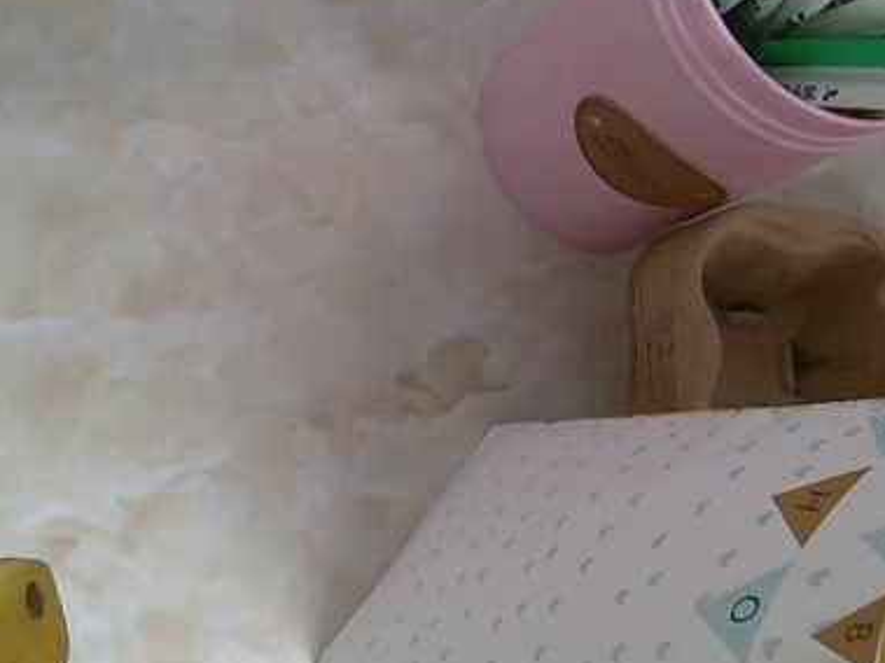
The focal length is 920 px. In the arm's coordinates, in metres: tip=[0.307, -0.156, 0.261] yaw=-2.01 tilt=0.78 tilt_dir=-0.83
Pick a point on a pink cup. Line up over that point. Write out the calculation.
Pink cup: at (631, 117)
Going straight down, the gripper lands at: (224, 537)
Gap right in the picture ≈ 0.105 m
Gap up in the picture ≈ 0.129 m
Picture right, in the arm's axes = (cos(yaw), sin(yaw)) = (cos(-2.01), sin(-2.01)) = (-0.425, -0.905)
Picture up, in the arm's axes = (-sin(yaw), cos(yaw)) = (0.905, -0.425)
Move = gap right × picture right + gap up × picture up = 0.105 × (-0.425, -0.905) + 0.129 × (0.905, -0.425) = (0.072, -0.150) m
Goal = tip + move = (0.307, -0.156) + (0.072, -0.150) = (0.379, -0.306) m
Distance to move = √(0.072² + (-0.150)²) = 0.166 m
Lined up to begin with (within 0.02 m)? 0.166 ≥ 0.02, so no
